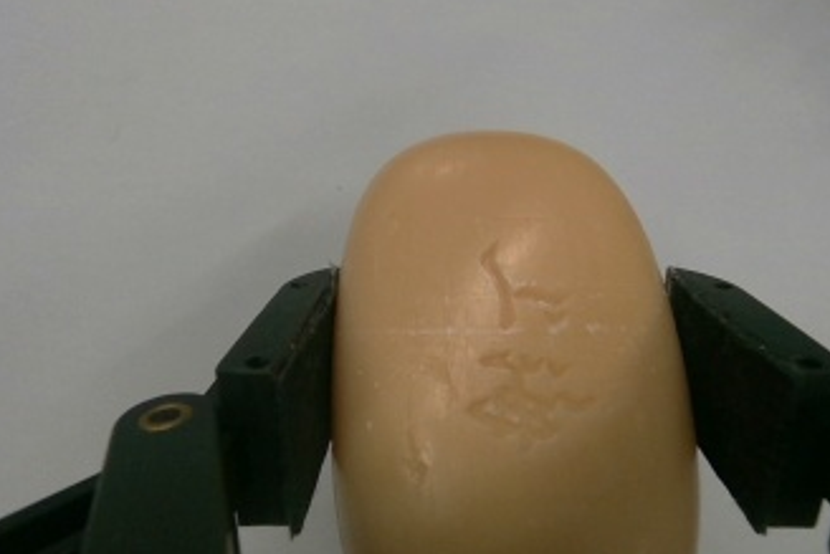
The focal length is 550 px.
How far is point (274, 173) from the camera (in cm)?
18.1
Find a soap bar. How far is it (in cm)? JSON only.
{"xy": [514, 436], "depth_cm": 7.3}
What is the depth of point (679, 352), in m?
0.088
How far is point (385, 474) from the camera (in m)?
0.074
